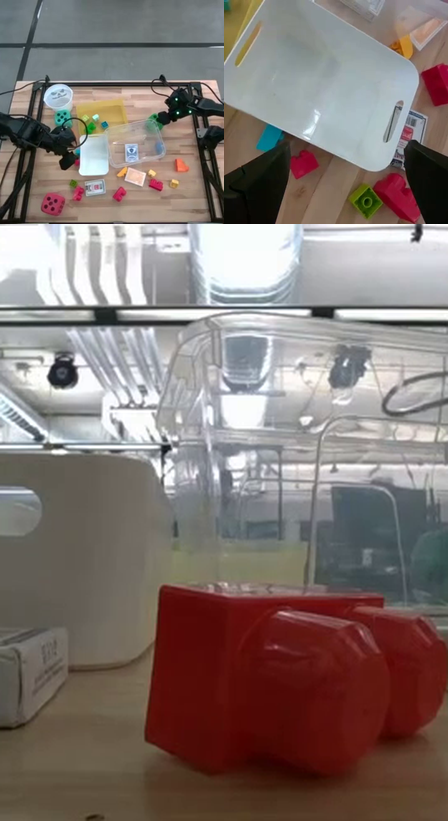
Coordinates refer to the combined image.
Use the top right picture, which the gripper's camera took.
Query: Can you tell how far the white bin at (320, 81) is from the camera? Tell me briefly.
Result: Roughly 0.291 m.
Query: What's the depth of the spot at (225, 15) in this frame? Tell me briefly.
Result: 0.265 m, roughly.
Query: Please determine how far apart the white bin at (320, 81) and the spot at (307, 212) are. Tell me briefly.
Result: The distance is about 0.181 m.
